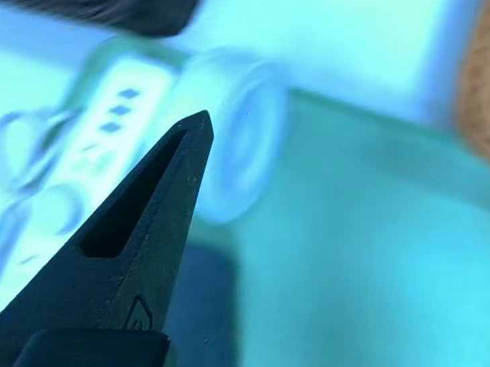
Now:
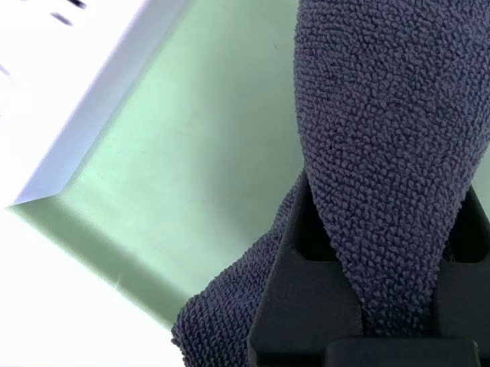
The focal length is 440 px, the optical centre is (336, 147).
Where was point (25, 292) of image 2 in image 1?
out of view
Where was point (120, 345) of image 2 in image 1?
out of view
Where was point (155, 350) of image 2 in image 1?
out of view
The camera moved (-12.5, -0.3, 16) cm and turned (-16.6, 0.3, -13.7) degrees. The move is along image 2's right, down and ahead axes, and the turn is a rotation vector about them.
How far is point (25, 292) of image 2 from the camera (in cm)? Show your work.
Match in image 1: out of view, so can't triangulate
Estimated depth ≈ 16.6 cm
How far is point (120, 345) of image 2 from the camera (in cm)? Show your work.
Match in image 1: out of view, so can't triangulate
Estimated depth ≈ 16.3 cm
